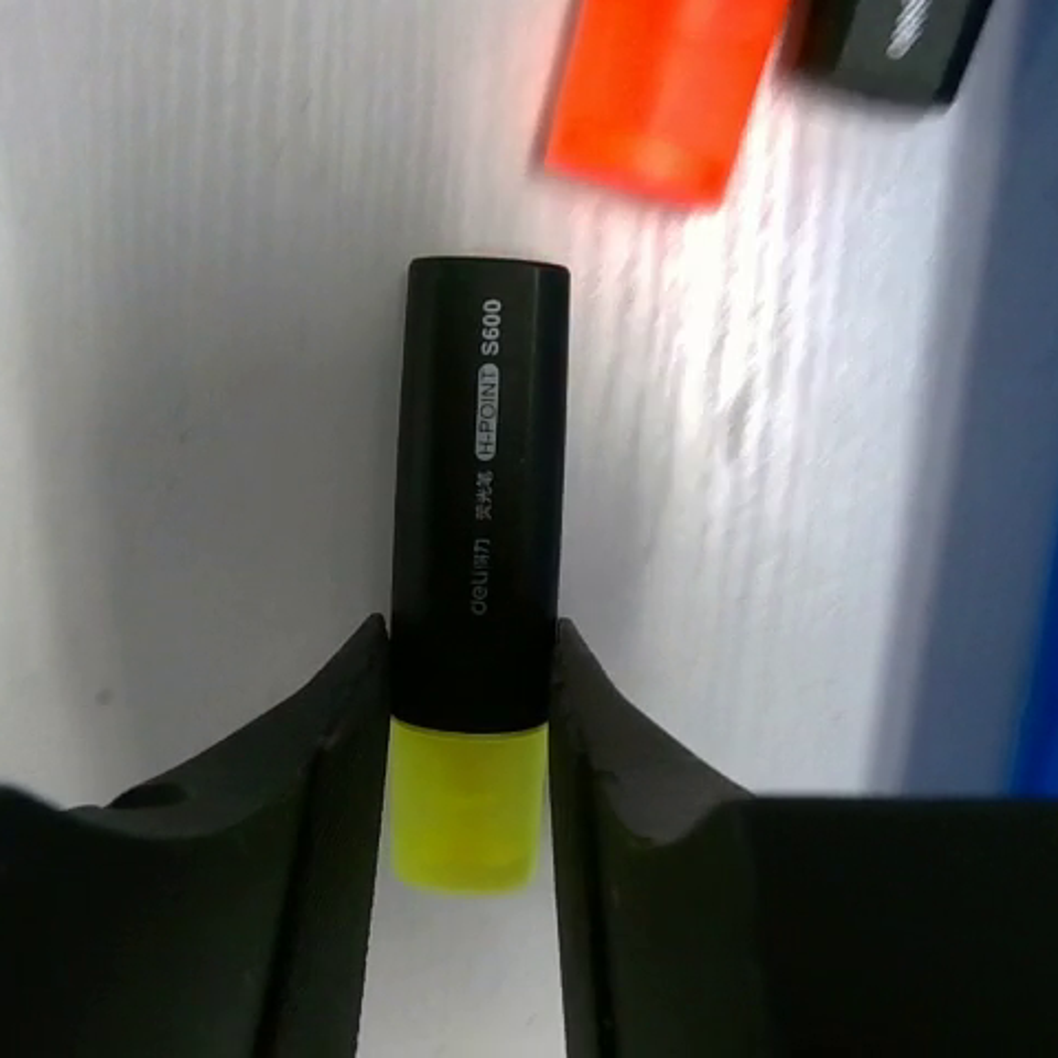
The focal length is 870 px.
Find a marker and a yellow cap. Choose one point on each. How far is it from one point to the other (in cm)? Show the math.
Marker: at (488, 320), depth ~ 12.3 cm
Yellow cap: at (468, 792), depth ~ 13.3 cm
Difference in the image plane ~ 7.0 cm
Depth difference = 13.3 - 12.3 = 1.0 cm
Straight-line distance = sqrt(difference in the image plane**2 + depth difference**2) = sqrt(7.0**2 + 1.0**2) = 7.1 cm
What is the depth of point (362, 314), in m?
0.136
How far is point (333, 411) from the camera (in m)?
0.140
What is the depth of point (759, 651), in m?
0.152
